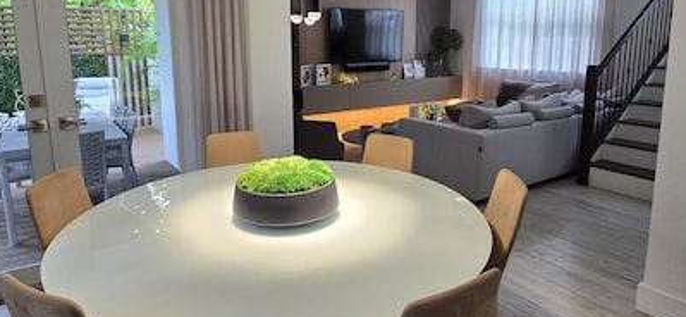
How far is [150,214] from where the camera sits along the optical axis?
184 centimetres

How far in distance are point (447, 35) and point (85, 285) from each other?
7.69 meters

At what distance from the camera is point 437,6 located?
8286 millimetres

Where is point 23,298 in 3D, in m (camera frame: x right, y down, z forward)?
(-0.71, 0.31, 1.09)

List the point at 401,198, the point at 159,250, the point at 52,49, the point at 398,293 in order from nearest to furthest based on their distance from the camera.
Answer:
1. the point at 398,293
2. the point at 159,250
3. the point at 401,198
4. the point at 52,49

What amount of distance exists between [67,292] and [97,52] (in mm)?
1950

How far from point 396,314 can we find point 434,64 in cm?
765

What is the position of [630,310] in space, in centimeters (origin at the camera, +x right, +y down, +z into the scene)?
(153, 80, 259)

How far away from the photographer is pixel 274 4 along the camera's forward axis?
3.22 metres

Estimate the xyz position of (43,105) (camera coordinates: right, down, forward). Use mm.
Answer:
(-1674, -298, 2686)

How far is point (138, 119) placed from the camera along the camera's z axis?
3093 millimetres

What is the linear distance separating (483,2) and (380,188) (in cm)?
656

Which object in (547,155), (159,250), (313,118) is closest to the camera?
(159,250)

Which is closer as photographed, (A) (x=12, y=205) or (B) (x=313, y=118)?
(A) (x=12, y=205)

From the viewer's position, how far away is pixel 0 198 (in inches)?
113

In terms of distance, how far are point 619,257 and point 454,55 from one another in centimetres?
583

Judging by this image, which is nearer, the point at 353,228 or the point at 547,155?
the point at 353,228

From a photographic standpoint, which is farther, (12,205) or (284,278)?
(12,205)

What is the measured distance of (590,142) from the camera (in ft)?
15.3

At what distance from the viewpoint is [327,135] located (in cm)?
452

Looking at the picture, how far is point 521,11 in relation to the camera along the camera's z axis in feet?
23.7

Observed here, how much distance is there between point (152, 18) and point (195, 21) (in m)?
0.30

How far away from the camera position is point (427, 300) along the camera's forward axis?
1028mm
